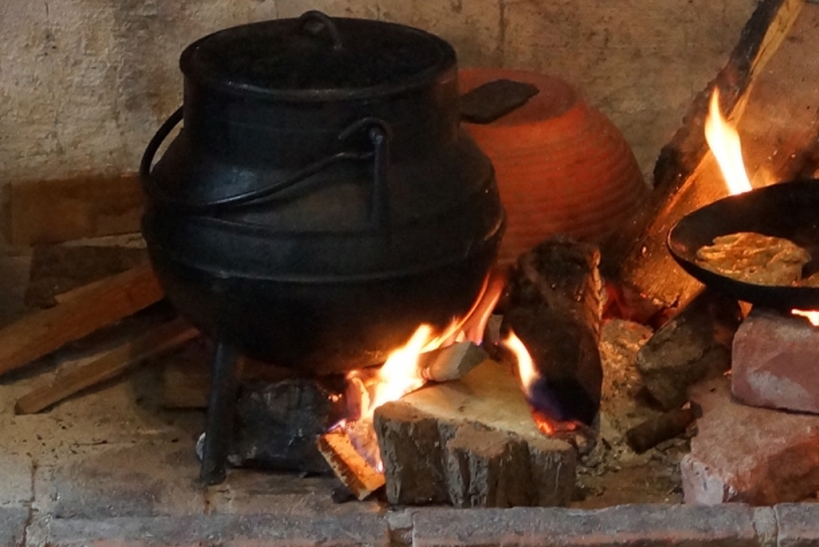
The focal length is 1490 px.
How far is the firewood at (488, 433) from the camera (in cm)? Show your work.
Edges: (380, 451), (577, 451)
True size ≈ 30.2 cm
Size in pixels = 577 − 380 = 197 px
Distance from the camera = focal length × true size ÷ size in pixels = 1490 × 30.2 ÷ 197 = 228.4 cm
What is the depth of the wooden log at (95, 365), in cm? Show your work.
Edges: (15, 408), (190, 325)
True size ≈ 34.9 cm
Size in pixels = √((190 − 15)² + (408 − 325)²) = 194 px
Distance from the camera = focal length × true size ÷ size in pixels = 1490 × 34.9 ÷ 194 = 268.0 cm
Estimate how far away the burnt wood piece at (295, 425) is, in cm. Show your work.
Edges: (234, 417), (345, 416)
True size ≈ 18.2 cm
Size in pixels = √((345 − 234)² + (417 − 416)²) = 111 px
Distance from the camera = focal length × true size ÷ size in pixels = 1490 × 18.2 ÷ 111 = 244.3 cm
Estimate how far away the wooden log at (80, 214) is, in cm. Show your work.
Edges: (0, 216), (143, 202)
True size ≈ 29.6 cm
Size in pixels = √((143 − 0)² + (216 − 202)²) = 144 px
Distance from the camera = focal length × true size ÷ size in pixels = 1490 × 29.6 ÷ 144 = 306.3 cm
